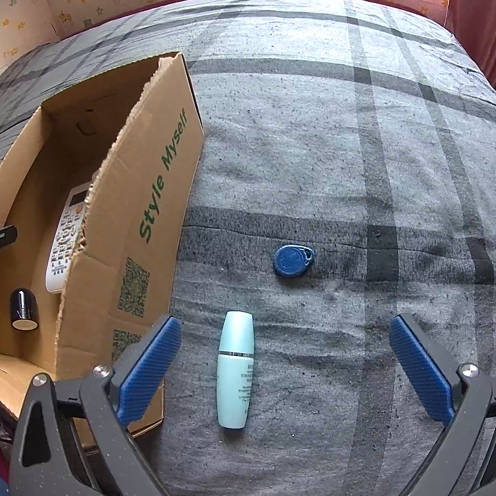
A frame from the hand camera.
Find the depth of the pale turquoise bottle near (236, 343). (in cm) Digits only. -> 16.7
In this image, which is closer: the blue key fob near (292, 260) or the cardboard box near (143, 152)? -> cardboard box
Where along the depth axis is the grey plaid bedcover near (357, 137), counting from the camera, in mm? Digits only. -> 271
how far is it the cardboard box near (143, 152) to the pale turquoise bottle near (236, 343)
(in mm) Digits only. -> 144
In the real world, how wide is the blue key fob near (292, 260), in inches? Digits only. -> 1.3
